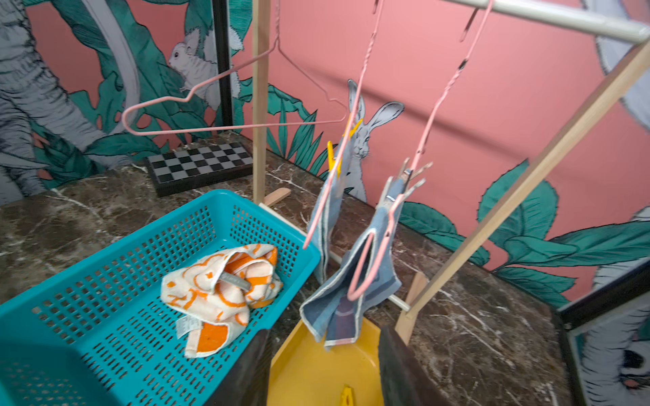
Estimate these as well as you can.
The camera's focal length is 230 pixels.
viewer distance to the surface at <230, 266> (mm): 392
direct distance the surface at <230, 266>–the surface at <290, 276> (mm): 115
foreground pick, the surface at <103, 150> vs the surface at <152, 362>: surface at <152, 362>
